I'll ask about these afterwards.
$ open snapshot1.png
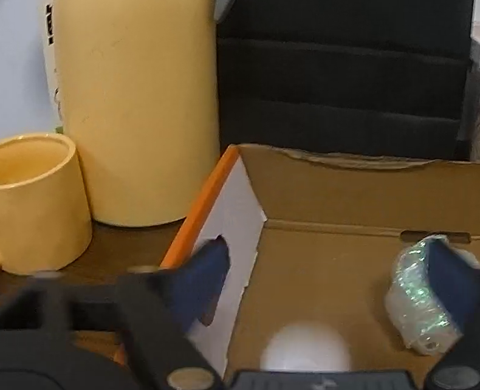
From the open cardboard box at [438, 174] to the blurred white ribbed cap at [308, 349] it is 0.16 m.
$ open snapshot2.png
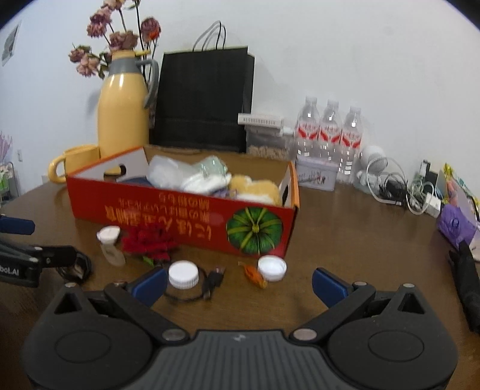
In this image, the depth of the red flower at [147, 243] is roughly 0.22 m.
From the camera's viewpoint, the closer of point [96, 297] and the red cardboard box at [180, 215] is point [96, 297].
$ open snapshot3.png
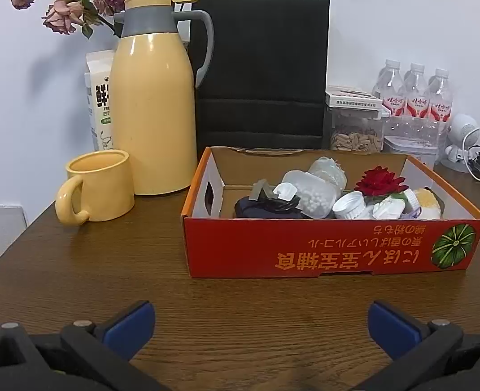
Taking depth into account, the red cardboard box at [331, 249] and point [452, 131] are 0.57 m apart.
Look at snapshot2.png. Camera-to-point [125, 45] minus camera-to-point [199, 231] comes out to 0.15 m.
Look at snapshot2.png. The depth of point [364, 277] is 0.23 m.
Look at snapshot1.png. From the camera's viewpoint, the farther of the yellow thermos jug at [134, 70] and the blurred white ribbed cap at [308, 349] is the yellow thermos jug.
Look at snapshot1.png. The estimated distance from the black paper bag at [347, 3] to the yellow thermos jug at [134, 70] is 0.22 m.
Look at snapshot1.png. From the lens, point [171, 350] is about 0.07 m away.
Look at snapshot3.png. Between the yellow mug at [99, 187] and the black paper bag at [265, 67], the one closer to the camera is the yellow mug.
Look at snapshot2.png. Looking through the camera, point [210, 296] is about 0.19 m away.
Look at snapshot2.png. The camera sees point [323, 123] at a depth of 0.54 m.
